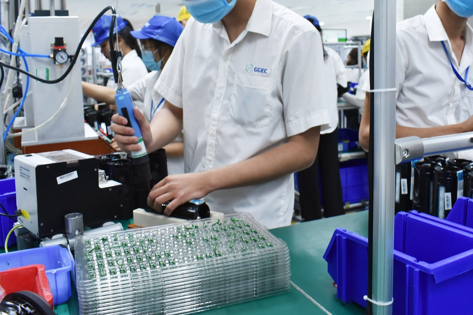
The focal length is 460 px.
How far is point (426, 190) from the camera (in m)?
1.16
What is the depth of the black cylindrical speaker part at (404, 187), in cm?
117.9
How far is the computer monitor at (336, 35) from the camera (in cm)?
667.6
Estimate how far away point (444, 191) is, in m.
1.12
